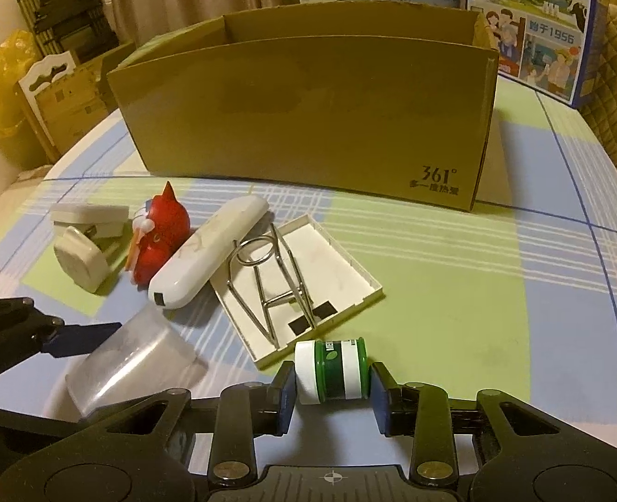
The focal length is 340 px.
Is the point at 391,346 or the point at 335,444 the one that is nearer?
the point at 335,444

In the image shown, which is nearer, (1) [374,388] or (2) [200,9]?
(1) [374,388]

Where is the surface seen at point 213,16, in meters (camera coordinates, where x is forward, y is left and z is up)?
(1.318, 0.461, 1.109)

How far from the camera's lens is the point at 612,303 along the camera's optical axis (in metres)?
0.17

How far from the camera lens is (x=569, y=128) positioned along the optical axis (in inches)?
13.16

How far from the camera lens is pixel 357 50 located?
186 mm

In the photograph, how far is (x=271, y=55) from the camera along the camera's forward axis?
207 mm

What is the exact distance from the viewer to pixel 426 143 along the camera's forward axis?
0.22 metres

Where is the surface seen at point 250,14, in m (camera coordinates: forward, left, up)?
(0.374, 0.080, 0.311)

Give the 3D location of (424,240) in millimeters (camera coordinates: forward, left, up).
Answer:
(232, -80, 8)

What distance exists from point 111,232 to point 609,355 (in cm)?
38.3

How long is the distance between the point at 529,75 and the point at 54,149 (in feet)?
5.27

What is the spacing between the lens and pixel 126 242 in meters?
0.28

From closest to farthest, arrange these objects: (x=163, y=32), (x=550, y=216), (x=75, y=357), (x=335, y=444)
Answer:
(x=335, y=444) < (x=75, y=357) < (x=550, y=216) < (x=163, y=32)

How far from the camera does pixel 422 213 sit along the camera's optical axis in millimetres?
251

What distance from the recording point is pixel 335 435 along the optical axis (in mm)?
149

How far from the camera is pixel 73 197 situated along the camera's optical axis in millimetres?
365

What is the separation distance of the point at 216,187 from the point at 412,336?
22.3 cm

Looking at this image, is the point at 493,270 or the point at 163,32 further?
the point at 163,32

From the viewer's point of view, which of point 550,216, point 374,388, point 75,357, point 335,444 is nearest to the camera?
point 374,388

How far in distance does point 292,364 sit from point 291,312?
0.240 feet

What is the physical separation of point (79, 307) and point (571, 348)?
1.144 ft

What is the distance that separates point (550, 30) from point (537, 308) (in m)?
0.45
